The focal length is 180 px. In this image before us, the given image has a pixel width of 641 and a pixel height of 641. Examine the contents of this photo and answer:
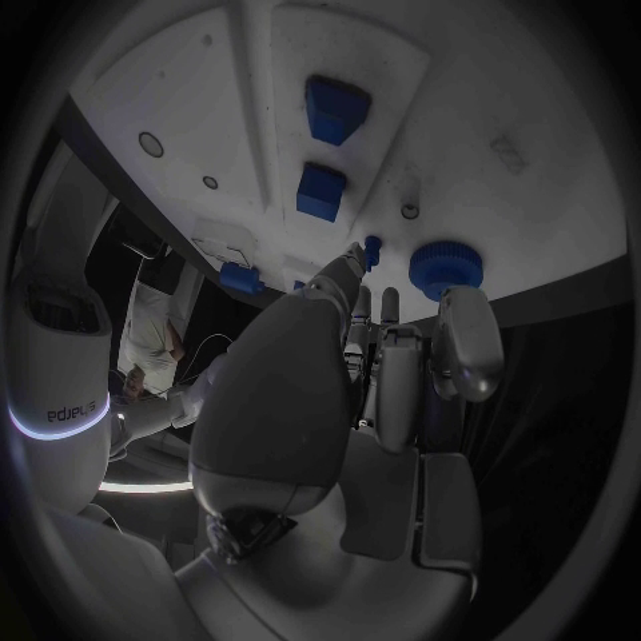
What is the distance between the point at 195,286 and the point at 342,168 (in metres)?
1.77

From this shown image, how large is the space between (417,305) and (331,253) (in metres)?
0.12

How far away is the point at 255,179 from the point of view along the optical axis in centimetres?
9.2

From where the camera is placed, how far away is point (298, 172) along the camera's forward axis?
8.1cm

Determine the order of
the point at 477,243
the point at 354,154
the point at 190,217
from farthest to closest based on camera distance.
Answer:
the point at 190,217 → the point at 477,243 → the point at 354,154

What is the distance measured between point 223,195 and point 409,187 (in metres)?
0.12

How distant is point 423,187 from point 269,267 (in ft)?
0.69

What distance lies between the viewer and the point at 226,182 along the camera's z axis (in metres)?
0.10

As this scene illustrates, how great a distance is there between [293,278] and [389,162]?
160 mm

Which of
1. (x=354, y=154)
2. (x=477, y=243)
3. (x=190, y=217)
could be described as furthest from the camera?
(x=190, y=217)

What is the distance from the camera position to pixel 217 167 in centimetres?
8.4

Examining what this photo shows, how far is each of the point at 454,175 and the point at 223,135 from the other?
112 mm

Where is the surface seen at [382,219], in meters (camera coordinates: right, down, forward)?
(0.037, -0.051, 0.105)

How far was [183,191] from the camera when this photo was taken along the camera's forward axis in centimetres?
10.8

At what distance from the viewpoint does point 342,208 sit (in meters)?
0.10

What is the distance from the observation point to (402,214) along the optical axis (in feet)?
0.25

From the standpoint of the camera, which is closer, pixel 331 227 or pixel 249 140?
pixel 249 140

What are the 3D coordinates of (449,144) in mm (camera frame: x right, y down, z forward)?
(51, -57, 50)

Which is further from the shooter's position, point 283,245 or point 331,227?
point 283,245

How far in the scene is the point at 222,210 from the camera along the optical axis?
137 mm

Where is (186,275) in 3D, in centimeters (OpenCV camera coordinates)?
(-116.7, -30.2, 125.9)

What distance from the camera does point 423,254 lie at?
0.11 meters

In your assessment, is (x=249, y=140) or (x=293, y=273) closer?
(x=249, y=140)
